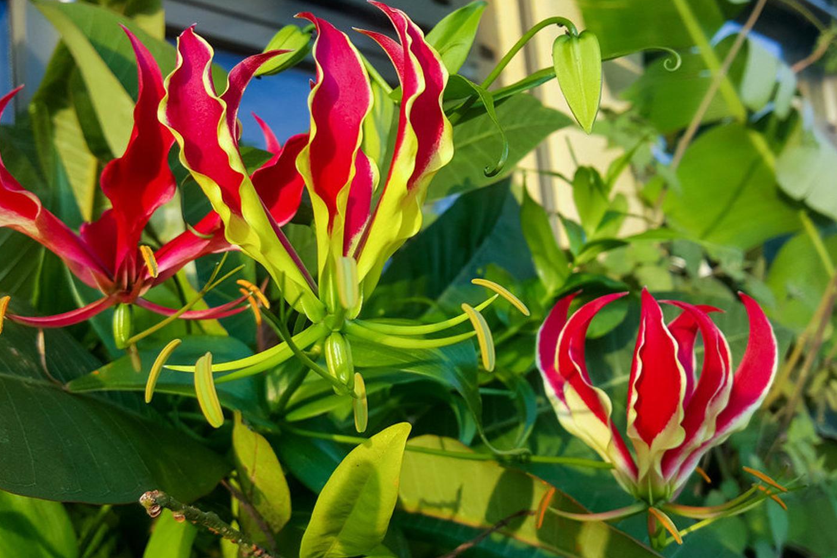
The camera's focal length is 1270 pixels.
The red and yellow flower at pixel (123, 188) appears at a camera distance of 13.4 in.
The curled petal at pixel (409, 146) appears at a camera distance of 11.4 in.
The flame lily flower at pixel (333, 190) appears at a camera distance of 11.9 in.
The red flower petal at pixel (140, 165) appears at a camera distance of 13.2 in.
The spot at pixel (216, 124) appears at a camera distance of 11.3 in.
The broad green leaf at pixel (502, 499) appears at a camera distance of 14.7 in.
